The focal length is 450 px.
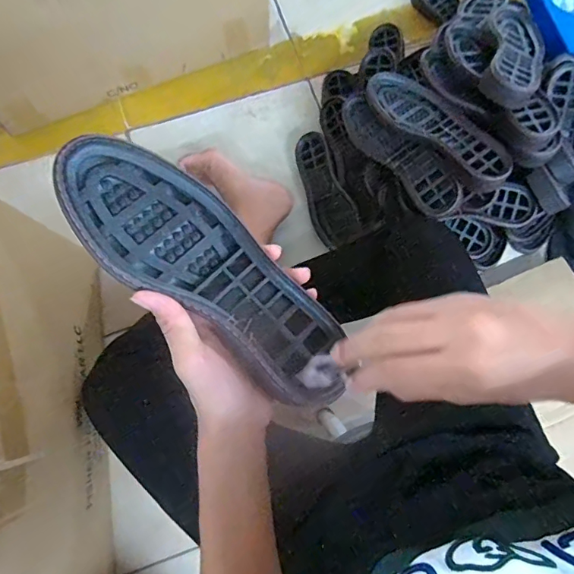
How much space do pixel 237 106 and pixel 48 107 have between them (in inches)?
14.33

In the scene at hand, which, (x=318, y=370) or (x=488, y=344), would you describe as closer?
(x=488, y=344)

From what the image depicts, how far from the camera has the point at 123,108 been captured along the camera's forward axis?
946mm

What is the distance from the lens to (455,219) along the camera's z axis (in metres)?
0.811

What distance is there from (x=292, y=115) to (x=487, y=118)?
41.7 cm

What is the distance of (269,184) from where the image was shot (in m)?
0.872

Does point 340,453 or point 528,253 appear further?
point 528,253

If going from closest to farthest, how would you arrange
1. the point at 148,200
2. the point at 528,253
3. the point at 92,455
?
the point at 148,200, the point at 92,455, the point at 528,253

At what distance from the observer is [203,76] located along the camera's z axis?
3.198 ft

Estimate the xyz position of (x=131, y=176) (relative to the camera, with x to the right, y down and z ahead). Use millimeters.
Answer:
(-110, -78, 318)

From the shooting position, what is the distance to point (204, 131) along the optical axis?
935 mm

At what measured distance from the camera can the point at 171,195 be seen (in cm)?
33.4

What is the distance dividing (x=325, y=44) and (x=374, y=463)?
2.963ft

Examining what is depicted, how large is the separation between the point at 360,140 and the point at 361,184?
9.0 cm

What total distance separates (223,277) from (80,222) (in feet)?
0.339

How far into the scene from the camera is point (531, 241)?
0.884m

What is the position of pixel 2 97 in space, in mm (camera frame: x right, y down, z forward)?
(-506, -337, 801)

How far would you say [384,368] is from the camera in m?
0.273

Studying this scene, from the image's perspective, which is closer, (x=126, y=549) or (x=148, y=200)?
(x=148, y=200)

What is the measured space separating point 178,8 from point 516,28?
1.923ft

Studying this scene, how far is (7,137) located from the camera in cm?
92.3

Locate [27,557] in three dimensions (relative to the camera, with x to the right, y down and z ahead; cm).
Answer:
(-25.6, 26.7, 44.4)

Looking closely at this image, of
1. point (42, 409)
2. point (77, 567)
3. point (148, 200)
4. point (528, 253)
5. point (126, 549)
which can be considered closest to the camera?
point (148, 200)
